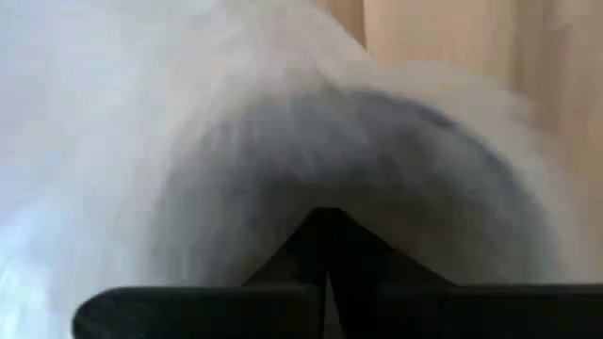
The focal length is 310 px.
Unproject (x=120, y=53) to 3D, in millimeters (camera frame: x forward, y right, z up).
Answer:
(165, -98, 64)

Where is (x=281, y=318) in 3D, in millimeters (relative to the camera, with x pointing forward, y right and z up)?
(34, -2, -17)

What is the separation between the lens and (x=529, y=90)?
0.494ft

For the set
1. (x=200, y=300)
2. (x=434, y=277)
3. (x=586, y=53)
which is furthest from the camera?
(x=586, y=53)

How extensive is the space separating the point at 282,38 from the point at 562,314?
0.163m

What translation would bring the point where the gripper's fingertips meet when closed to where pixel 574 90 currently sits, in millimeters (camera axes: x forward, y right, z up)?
(39, 124, 58)

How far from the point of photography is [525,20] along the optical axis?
144 millimetres

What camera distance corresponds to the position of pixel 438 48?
15.2 centimetres

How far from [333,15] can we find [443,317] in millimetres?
153

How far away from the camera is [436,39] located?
15.1cm

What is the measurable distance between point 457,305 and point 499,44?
0.159 metres

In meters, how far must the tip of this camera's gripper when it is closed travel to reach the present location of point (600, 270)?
0.157

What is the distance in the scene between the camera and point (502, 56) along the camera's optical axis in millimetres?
149

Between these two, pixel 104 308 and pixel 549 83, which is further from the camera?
pixel 549 83

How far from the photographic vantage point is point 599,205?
163 millimetres

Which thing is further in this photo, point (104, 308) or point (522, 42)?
point (522, 42)

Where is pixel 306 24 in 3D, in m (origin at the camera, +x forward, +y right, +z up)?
(0.161, 0.004, 0.078)

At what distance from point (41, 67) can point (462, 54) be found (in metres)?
0.225

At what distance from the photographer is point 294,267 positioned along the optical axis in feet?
0.206

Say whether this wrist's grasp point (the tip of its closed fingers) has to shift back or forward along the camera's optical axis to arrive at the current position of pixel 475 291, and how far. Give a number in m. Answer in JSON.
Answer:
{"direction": "back", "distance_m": 0.074}

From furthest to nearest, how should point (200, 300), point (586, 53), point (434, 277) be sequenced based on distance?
point (586, 53) > point (434, 277) > point (200, 300)

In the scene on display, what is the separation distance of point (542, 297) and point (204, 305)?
1.50 inches

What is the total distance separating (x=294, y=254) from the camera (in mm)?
69

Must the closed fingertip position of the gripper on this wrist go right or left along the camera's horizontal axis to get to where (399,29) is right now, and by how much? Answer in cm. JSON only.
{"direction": "right", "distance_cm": 4.0}

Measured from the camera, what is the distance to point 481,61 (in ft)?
0.494

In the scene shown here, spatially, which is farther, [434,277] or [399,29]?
[399,29]
